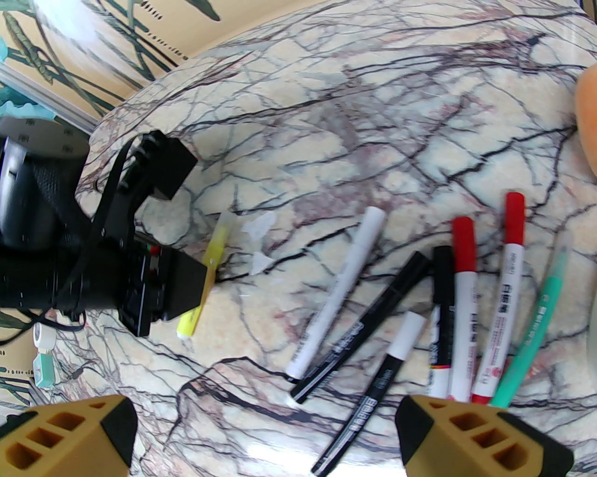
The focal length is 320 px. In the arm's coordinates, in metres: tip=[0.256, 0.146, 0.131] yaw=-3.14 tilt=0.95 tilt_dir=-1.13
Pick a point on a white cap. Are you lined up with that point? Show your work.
White cap: at (413, 323)
Going straight down, the gripper lands at: (372, 366)
Offset right in the image ≈ 0.032 m
Offset up in the image ≈ 0.027 m
Image right, in the arm's axes = (cos(yaw), sin(yaw)) = (cos(-3.14), sin(-3.14)) = (-1.000, -0.002)
Image up, in the arm's axes = (-sin(yaw), cos(yaw)) = (0.002, -1.000)
Move = offset right · image right + offset up · image up = 0.032 · (-1.000, -0.002) + 0.027 · (0.002, -1.000) = (-0.032, -0.027) m
Goal = tip + move = (0.256, 0.146) + (-0.032, -0.027) = (0.224, 0.119) m
Distance to move = √((-0.032)² + (-0.027)²) = 0.042 m
Lined up (within 0.02 m)? 0.042 ≥ 0.02, so no
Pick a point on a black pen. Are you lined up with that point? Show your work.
Black pen: at (415, 270)
Going straight down, the gripper lands at: (372, 366)
Offset right in the image ≈ 0.037 m
Offset up in the image ≈ 0.062 m
Image right, in the arm's axes = (cos(yaw), sin(yaw)) = (cos(-3.14), sin(-3.14)) = (-1.000, -0.002)
Image up, in the arm's axes = (-sin(yaw), cos(yaw)) = (0.002, -1.000)
Move = offset right · image right + offset up · image up = 0.037 · (-1.000, -0.002) + 0.062 · (0.002, -1.000) = (-0.037, -0.062) m
Goal = tip + move = (0.256, 0.146) + (-0.037, -0.062) = (0.219, 0.084) m
Distance to move = √((-0.037)² + (-0.062)²) = 0.072 m
Lined up (within 0.02 m)? 0.072 ≥ 0.02, so no
